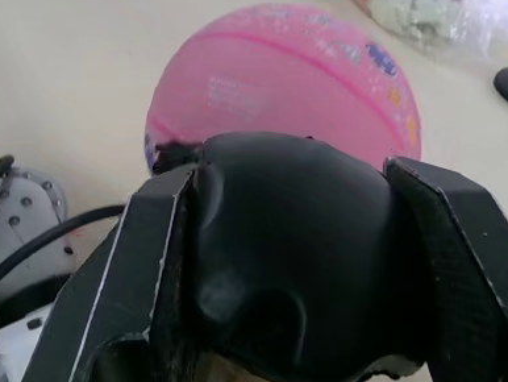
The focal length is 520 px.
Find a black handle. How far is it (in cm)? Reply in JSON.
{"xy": [292, 268], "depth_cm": 6.7}
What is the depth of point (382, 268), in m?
0.071
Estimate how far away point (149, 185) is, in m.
0.081
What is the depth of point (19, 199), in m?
0.284
